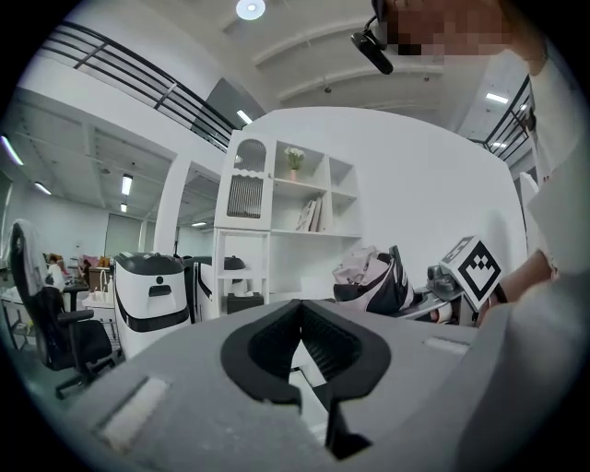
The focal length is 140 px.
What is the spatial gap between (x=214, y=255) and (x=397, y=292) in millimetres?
732

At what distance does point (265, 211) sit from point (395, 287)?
2.297 ft

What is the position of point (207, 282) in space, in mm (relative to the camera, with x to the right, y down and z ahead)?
(-855, 467, 1178)

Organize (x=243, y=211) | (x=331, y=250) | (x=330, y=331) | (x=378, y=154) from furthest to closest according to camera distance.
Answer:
(x=331, y=250)
(x=378, y=154)
(x=243, y=211)
(x=330, y=331)

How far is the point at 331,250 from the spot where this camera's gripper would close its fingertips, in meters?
1.153

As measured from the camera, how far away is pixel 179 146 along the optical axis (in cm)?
131.8

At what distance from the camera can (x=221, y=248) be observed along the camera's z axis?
719 mm

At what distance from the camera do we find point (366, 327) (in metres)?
0.063

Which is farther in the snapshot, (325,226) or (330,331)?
(325,226)

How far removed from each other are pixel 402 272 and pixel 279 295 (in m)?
0.933

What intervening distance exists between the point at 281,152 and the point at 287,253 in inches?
33.74

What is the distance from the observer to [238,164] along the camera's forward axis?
721 millimetres

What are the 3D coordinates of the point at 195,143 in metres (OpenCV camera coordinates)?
(-1.435, -1.308, 1.524)

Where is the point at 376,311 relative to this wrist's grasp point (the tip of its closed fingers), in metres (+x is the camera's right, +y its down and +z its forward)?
(0.089, 0.039, 0.032)

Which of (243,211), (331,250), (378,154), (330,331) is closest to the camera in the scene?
(330,331)

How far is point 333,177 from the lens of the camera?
1.252m

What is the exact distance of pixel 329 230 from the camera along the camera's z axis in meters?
0.909

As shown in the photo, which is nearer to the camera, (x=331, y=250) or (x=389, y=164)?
(x=389, y=164)

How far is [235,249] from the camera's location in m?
1.647

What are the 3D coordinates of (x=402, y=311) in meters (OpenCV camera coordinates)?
(0.138, 0.100, 0.142)

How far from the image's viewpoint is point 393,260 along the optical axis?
0.153 m

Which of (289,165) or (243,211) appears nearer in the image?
(243,211)

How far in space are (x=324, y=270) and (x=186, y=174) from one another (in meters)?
2.058

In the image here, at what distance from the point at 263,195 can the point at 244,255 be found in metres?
1.065

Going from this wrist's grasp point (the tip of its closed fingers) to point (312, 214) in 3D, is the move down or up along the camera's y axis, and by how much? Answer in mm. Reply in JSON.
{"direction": "up", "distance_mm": 192}

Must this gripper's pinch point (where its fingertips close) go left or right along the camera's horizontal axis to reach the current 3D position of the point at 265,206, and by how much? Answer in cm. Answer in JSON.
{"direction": "left", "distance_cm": 18.1}

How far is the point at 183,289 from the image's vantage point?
878 millimetres
